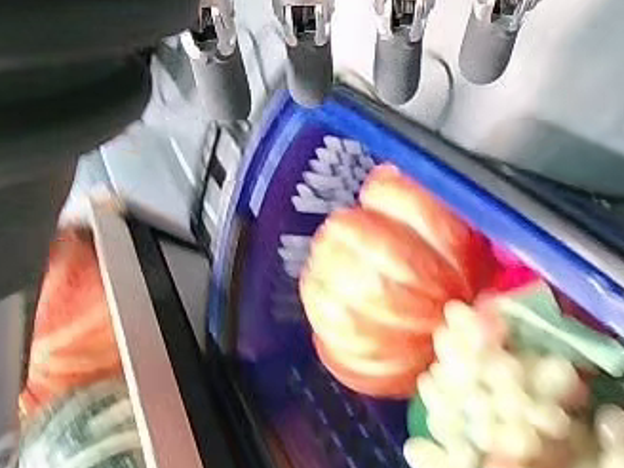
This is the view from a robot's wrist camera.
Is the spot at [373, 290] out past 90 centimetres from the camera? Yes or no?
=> no
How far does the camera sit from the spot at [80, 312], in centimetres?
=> 57.6 centimetres from the camera.
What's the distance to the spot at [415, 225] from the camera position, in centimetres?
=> Looks like 46.4 centimetres.
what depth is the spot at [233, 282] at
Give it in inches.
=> It's about 21.9 inches away.
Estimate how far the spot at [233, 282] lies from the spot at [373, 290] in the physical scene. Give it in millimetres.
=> Just about 161 millimetres.
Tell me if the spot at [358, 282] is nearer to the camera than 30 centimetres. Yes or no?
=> no
